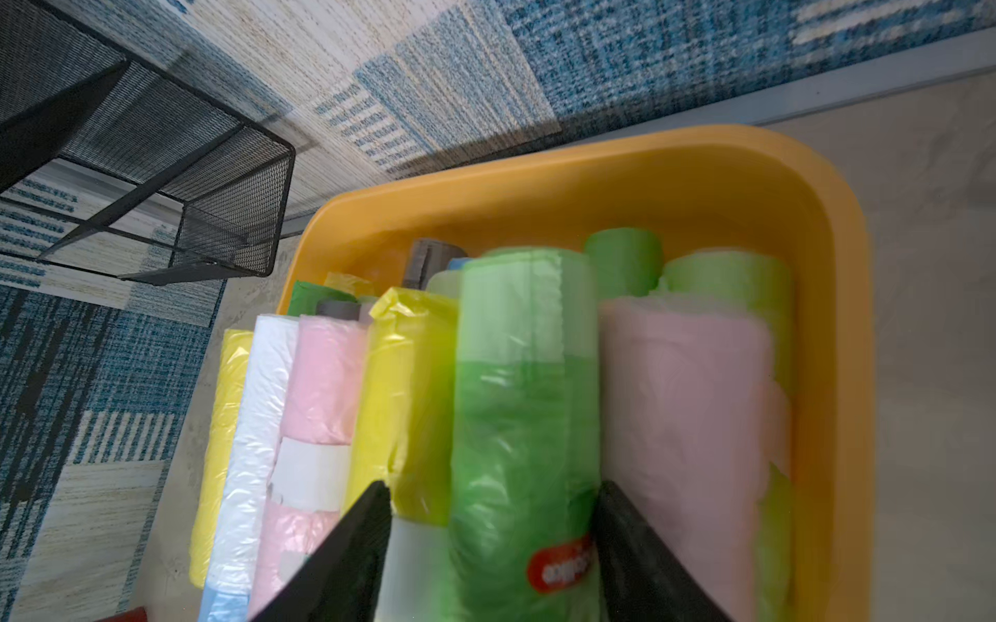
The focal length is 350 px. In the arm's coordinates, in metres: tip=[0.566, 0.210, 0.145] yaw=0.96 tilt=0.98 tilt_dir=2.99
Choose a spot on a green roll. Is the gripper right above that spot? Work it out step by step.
Green roll: at (517, 403)
Spot straight below the gripper: (494, 508)
Error right in the picture ≈ 0.011 m
Error up in the picture ≈ 0.025 m
Picture right, in the arm's axes = (cos(yaw), sin(yaw)) = (cos(0.96), sin(0.96)) = (0.574, 0.819)
Picture up, in the arm's axes = (-sin(yaw), cos(yaw)) = (-0.819, 0.574)
Move = error right × picture right + error up × picture up = 0.011 × (0.574, 0.819) + 0.025 × (-0.819, 0.574) = (-0.014, 0.023) m
Goal = tip + move = (0.566, 0.210) + (-0.014, 0.023) = (0.552, 0.233) m
Distance to move = √((-0.014)² + 0.023²) = 0.027 m
Lined up (within 0.02 m)? 0.027 ≥ 0.02, so no
